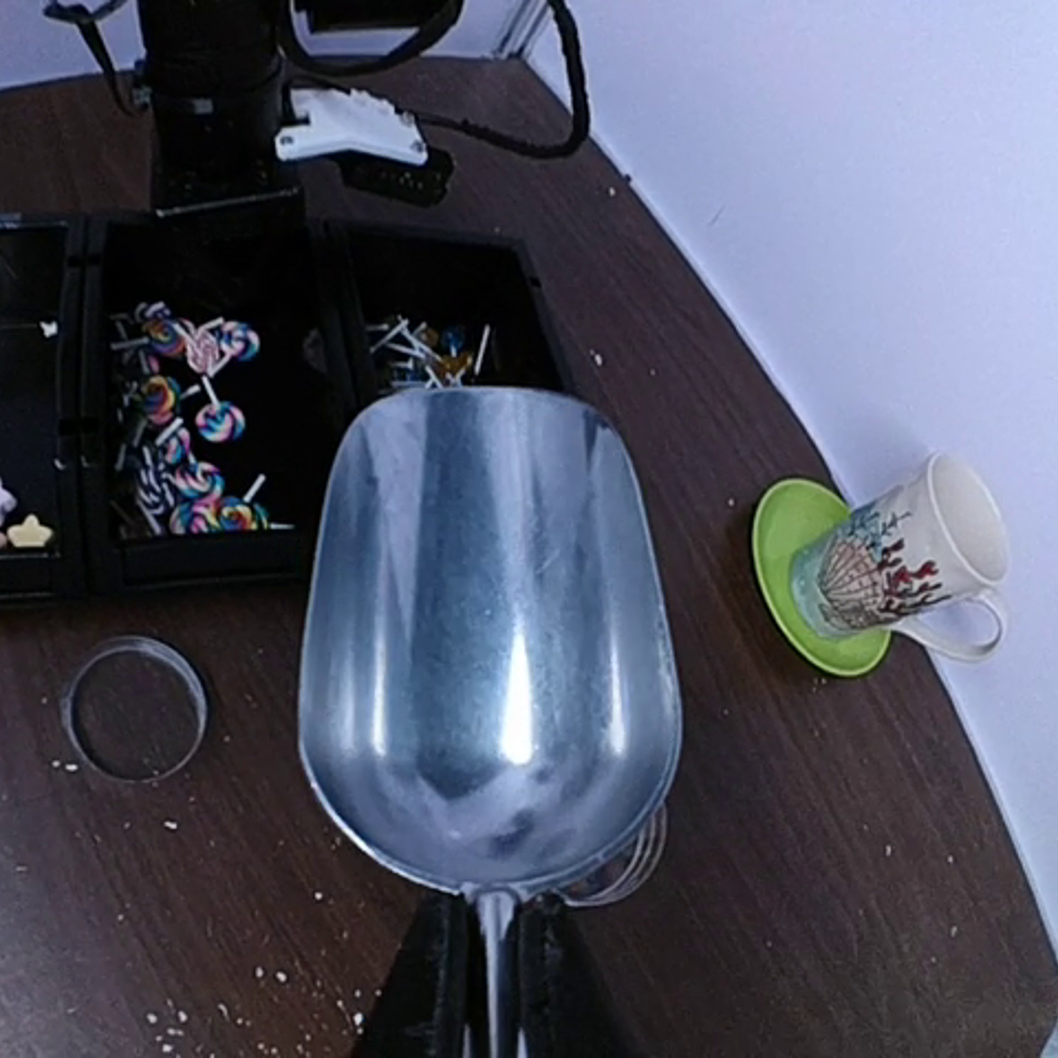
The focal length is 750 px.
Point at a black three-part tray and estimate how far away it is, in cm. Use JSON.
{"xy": [23, 292], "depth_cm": 32.5}
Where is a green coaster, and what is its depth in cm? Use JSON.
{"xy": [796, 508], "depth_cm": 52.6}
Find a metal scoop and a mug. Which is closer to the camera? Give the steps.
Metal scoop: at (494, 706), depth ≈ 11.8 cm
Mug: at (920, 549), depth ≈ 39.3 cm
Comparison: 11.8 < 39.3
Closer: metal scoop
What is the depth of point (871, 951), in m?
0.405
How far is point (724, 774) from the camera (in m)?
0.416
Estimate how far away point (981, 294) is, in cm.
44.9
